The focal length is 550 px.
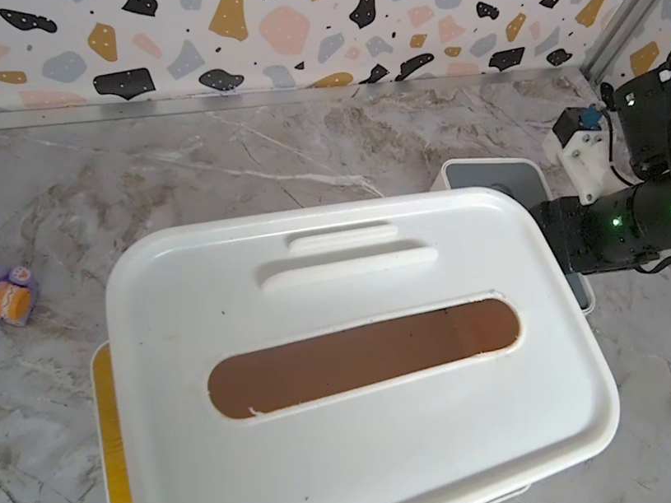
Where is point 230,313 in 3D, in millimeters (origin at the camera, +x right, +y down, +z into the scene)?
(-39, 23, 213)

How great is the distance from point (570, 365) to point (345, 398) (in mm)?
99

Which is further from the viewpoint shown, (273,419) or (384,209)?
(384,209)

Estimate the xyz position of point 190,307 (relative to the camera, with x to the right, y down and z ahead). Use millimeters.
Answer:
(-53, 20, 211)

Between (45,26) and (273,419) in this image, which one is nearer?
(273,419)

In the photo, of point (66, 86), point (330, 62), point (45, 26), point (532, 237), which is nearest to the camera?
point (532, 237)

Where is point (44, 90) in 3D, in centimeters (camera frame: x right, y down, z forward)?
(-27.6, -14.2, 56.6)

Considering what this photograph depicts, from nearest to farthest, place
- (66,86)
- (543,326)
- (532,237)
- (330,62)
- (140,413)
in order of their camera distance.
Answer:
(140,413)
(543,326)
(532,237)
(66,86)
(330,62)

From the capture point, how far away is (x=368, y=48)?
67.0cm

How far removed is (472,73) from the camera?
2.497 ft

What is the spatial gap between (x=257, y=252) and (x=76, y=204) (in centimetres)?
37.0

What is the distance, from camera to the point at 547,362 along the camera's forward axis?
0.225 m

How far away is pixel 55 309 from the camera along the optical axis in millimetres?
482

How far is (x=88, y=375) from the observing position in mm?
460

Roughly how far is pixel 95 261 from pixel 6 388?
0.388 feet

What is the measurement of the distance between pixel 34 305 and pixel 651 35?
0.790 m

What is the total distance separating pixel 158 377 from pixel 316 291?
6.5cm

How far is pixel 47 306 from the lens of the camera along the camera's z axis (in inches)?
18.99

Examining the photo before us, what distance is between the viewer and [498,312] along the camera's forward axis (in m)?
0.233

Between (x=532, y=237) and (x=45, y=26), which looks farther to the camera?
(x=45, y=26)

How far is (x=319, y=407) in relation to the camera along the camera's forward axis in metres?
0.200

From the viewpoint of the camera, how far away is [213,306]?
0.699 ft

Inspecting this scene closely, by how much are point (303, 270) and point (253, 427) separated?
6.0 centimetres
